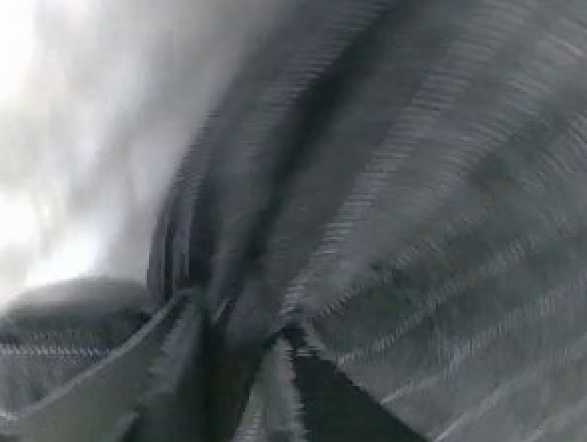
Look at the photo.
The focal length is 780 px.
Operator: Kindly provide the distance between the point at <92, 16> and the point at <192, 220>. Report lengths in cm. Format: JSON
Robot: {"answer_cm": 3.9}
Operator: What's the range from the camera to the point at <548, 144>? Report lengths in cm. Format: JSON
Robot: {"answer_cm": 14.6}
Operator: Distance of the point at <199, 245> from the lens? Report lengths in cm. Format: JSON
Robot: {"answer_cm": 13.7}
